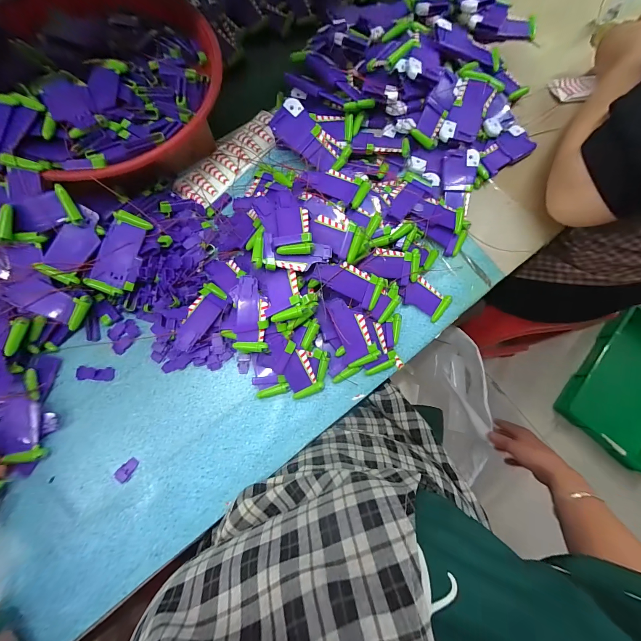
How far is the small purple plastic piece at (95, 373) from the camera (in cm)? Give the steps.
Opposite edges: (75, 372), (115, 375)
Actual size ≈ 5.0 cm
Size in pixels = √((115 − 75)² + (375 − 372)²) = 40 px
Focal length ≈ 280 px
Distance = focal length × actual size / size in pixels = 280 × 5.0 / 40 = 35.0 cm
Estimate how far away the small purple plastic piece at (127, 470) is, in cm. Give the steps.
Opposite edges: (136, 458), (117, 482)
Actual size ≈ 3.5 cm
Size in pixels = √((136 − 117)² + (482 − 458)²) = 31 px
Distance = focal length × actual size / size in pixels = 280 × 3.5 / 31 = 31.6 cm
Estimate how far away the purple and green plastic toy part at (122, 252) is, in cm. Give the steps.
Opposite edges: (139, 216), (103, 293)
Actual size ≈ 10.3 cm
Size in pixels = √((139 − 103)² + (293 − 216)²) = 85 px
Distance = focal length × actual size / size in pixels = 280 × 10.3 / 85 = 33.9 cm
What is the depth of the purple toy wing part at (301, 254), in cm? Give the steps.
Opposite edges: (262, 251), (332, 253)
Actual size ≈ 8.1 cm
Size in pixels = √((332 − 262)² + (253 − 251)²) = 70 px
Distance = focal length × actual size / size in pixels = 280 × 8.1 / 70 = 32.4 cm
